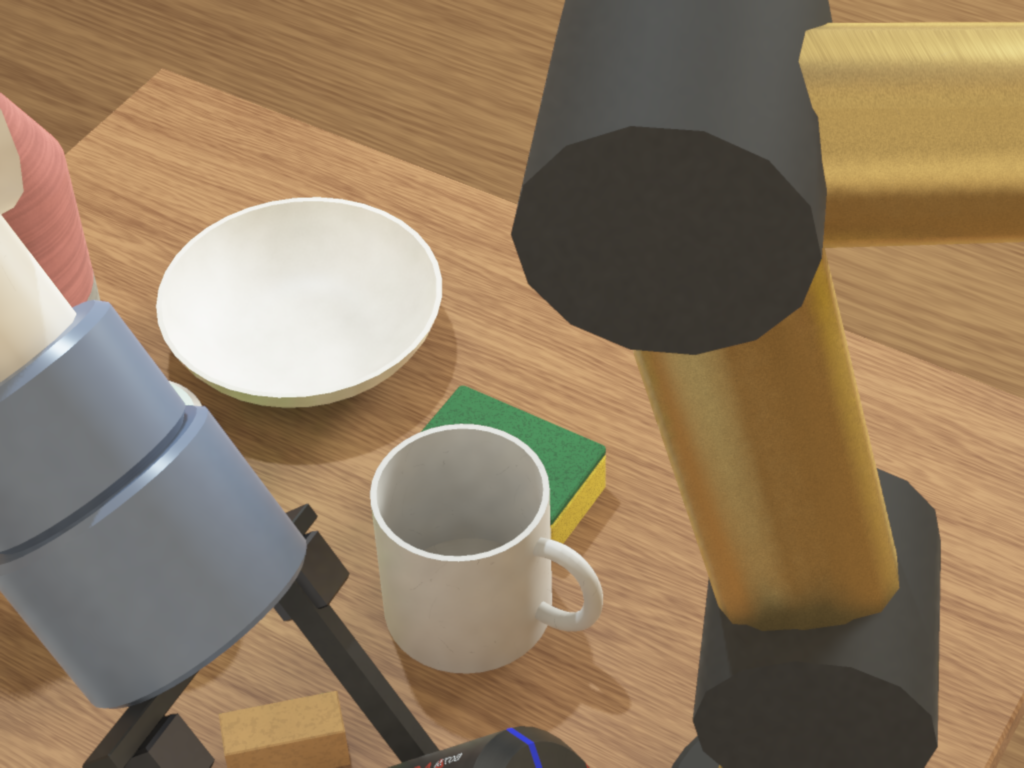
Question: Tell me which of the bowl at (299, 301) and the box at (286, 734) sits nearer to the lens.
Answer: the box

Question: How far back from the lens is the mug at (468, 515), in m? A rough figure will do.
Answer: about 1.13 metres

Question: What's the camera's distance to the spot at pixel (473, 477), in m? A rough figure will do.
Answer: about 1.10 metres

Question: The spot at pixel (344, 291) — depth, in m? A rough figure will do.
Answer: about 1.28 metres

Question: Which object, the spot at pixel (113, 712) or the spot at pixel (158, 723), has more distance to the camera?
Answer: the spot at pixel (113, 712)

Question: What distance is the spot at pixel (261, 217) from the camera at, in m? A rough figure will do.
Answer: about 1.28 metres

